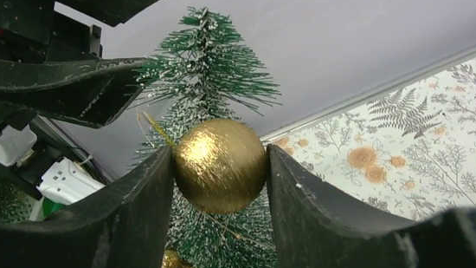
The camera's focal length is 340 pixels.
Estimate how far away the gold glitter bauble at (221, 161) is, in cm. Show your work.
Real size ~ 4.0 cm
Opposite edges: (218, 118), (226, 213)
Apparent size = sqrt((226 - 218)**2 + (213 - 118)**2) = 95 px
Depth = focal length * real size / apparent size = 340 * 4.0 / 95 = 14.3 cm
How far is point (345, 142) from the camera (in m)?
0.597
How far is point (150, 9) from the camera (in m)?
0.611
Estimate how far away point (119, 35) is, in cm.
63.9
